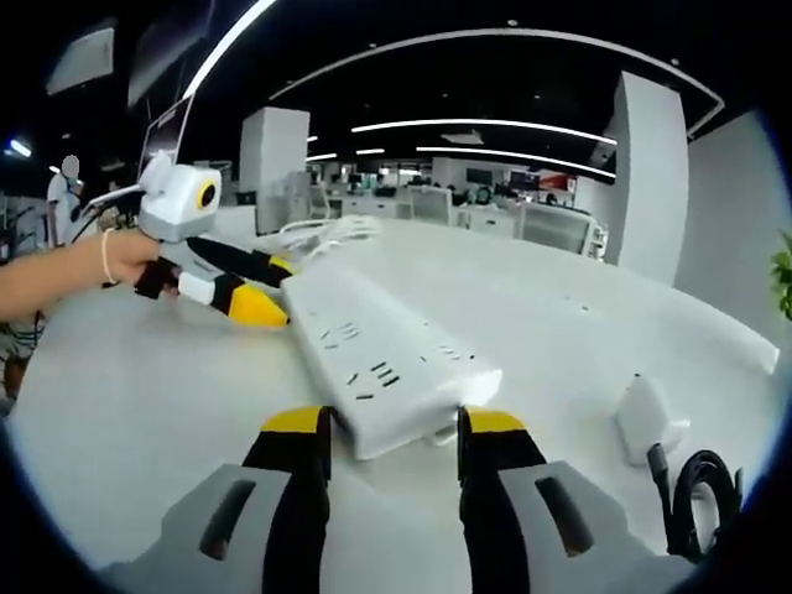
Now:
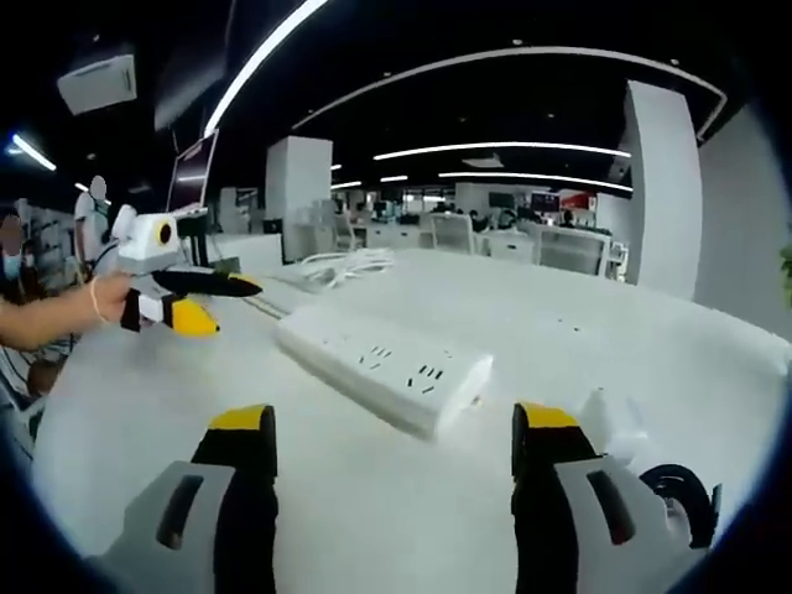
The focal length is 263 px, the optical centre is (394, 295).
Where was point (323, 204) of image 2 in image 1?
[298, 176]
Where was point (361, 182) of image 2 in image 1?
[337, 154]
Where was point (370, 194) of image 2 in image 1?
[345, 167]
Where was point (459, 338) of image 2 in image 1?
[469, 315]
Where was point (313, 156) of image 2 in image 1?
[290, 127]
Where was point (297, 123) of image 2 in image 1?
[275, 93]
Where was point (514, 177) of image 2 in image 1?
[493, 155]
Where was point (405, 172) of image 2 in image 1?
[382, 145]
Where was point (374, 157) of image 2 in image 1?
[351, 129]
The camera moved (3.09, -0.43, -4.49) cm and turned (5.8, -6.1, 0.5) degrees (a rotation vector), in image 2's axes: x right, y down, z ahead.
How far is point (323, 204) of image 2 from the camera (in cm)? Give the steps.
In image 1: (298, 176)
Lens distortion: too large to triangulate
Depth ≈ 390.2 cm
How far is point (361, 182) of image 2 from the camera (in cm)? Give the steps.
In image 1: (337, 154)
Lens distortion: too large to triangulate
Depth ≈ 514.1 cm
